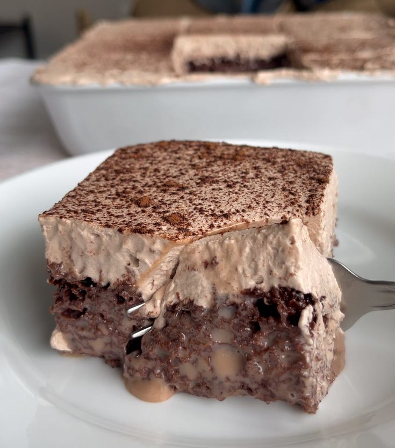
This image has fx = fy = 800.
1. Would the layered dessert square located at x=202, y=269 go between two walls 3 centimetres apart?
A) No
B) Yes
A)
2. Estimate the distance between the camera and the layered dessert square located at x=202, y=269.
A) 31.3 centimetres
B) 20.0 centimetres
B)
